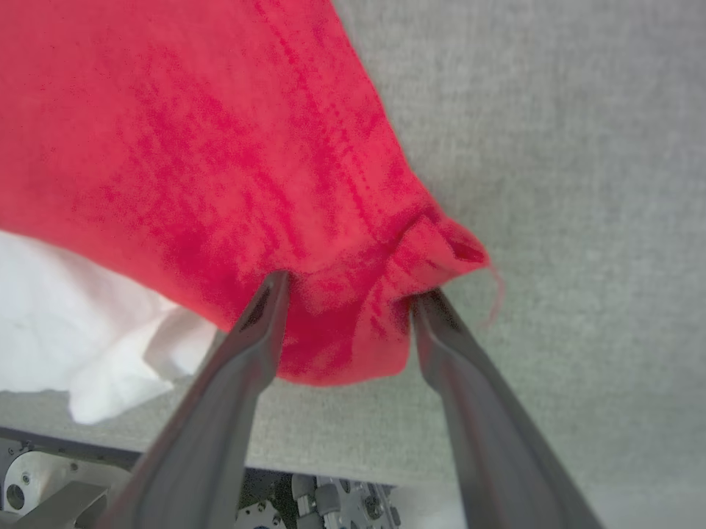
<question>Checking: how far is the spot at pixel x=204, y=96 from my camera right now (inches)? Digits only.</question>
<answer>4.0</answer>
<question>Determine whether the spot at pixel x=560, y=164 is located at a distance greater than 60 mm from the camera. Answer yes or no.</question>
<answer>yes</answer>
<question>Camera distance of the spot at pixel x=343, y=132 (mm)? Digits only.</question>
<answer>101</answer>
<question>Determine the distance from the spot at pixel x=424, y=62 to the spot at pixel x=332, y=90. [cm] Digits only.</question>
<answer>2.6</answer>
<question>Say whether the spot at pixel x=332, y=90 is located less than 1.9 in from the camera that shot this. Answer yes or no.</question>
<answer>no</answer>
